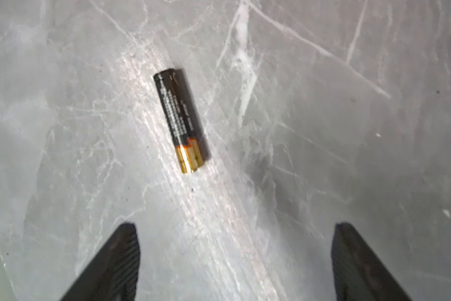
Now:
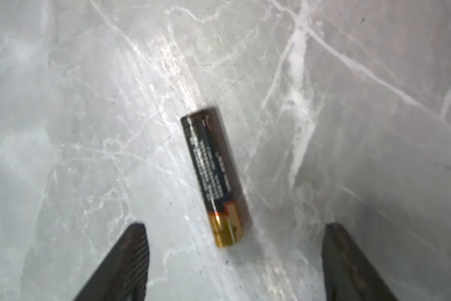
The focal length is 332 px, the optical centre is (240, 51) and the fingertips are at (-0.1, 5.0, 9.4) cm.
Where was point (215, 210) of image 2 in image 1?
[181, 143]
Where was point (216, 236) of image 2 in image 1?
[182, 165]
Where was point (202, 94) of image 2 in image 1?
[170, 58]
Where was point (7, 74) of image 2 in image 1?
[11, 53]
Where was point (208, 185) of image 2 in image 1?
[174, 124]
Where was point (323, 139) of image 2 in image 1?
[263, 87]
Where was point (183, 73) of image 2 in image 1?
[155, 42]
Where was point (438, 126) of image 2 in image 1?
[345, 70]
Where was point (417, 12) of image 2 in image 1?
out of view
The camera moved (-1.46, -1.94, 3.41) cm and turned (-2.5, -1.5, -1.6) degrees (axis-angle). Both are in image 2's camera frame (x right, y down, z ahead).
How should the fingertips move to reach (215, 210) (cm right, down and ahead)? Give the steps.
In image 1: (181, 143)
Lens distortion: small
With the camera's turn undone = (181, 143) rotated by (2.5, 1.5, 1.6) degrees = (188, 126)
Shift in y = 126 − 210 = -84 px
Pixels from centre = 126 − 51 = 75 px
Depth = (focal length × move down − pixels from centre × move ahead) ÷ shift = (332 × (-1.94) − 75 × 3.41) ÷ (-84) = (-644.08 − 255.75) ÷ (-84) = -899.83 ÷ (-84) = 10.7 cm
Right of the camera ≈ -0.8 cm
Down from the camera ≈ 4.8 cm
Offset = (right, down, depth) − fingertips = (-0.8, 4.8, 10.7) − (-0.1, 5.0, 9.4) = (-0.7, -0.2, 1.3) cm
Between the fingers? maybe
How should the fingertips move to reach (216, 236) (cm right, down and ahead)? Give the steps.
In image 1: (182, 165)
Lens distortion: small
With the camera's turn undone = (182, 165) rotated by (2.5, 1.5, 1.6) degrees = (189, 147)
Shift in y = 147 − 236 = -89 px
Pixels from centre = 147 − 51 = 96 px
Depth = (focal length × move down − pixels from centre × move ahead) ÷ shift = (332 × (-1.94) − 96 × 3.41) ÷ (-89) = (-644.08 − 327.36) ÷ (-89) = -971.44 ÷ (-89) = 10.9 cm
Right of the camera ≈ -0.8 cm
Down from the camera ≈ 5.7 cm
Offset = (right, down, depth) − fingertips = (-0.8, 5.7, 10.9) − (-0.1, 5.0, 9.4) = (-0.7, 0.7, 1.5) cm
Between the fingers? maybe
